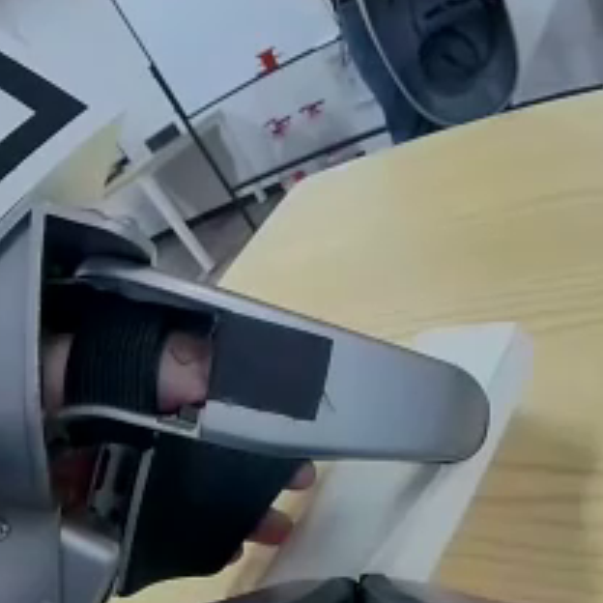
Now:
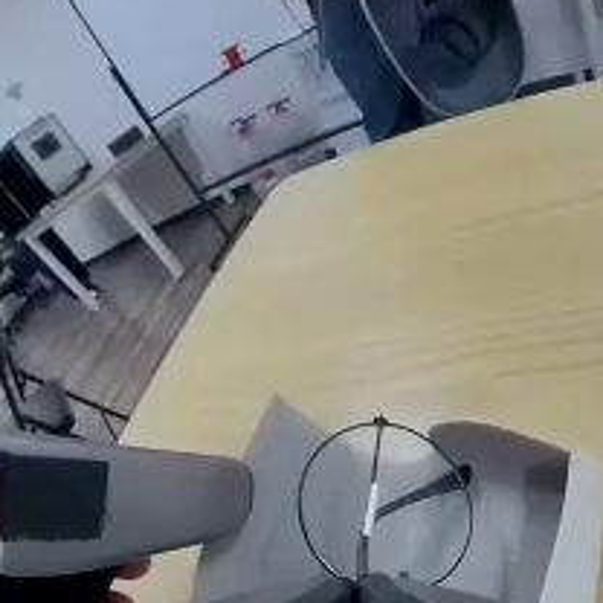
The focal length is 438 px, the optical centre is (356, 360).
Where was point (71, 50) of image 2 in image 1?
[112, 47]
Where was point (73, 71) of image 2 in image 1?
[114, 67]
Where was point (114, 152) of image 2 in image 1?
[151, 147]
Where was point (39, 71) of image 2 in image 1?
[80, 65]
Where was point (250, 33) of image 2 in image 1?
[285, 37]
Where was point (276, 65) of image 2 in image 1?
[311, 68]
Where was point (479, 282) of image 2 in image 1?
[450, 269]
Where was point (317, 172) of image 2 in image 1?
[332, 173]
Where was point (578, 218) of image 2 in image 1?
[543, 216]
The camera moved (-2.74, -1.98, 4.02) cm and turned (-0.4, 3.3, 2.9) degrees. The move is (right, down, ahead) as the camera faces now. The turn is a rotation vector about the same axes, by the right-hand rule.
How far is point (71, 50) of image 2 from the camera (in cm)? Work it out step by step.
Same point in image 1: (112, 47)
Lens distortion: too large to triangulate
Depth by eye ~ 237.3 cm
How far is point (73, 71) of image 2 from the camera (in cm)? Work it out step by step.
Same point in image 1: (114, 67)
Lens distortion: too large to triangulate
Depth by eye ~ 247.6 cm
